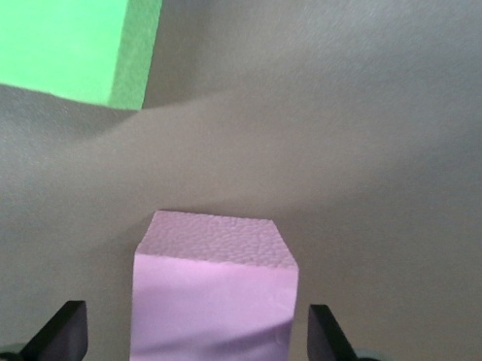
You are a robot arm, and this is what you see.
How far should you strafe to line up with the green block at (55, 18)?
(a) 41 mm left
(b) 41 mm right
a
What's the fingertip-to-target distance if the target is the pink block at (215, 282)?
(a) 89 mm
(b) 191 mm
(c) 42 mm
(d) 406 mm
c
